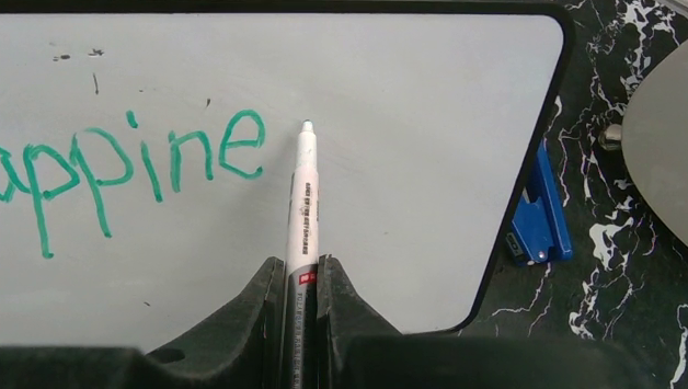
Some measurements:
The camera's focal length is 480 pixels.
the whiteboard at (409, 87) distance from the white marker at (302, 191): 7.4 cm
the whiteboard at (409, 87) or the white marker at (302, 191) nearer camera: the white marker
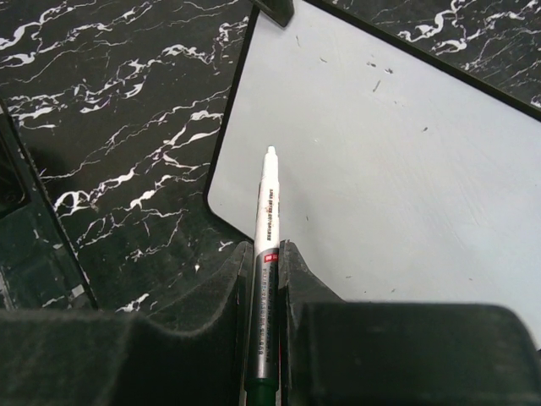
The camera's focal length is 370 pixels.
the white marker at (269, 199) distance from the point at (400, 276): 16.8 cm
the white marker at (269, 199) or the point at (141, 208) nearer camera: the white marker at (269, 199)
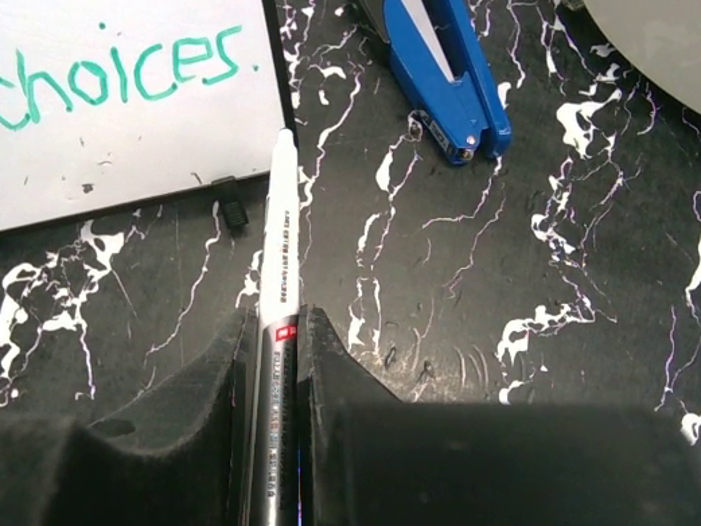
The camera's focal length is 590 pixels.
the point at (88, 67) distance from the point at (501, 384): 27.1 cm
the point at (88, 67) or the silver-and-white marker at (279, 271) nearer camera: the silver-and-white marker at (279, 271)
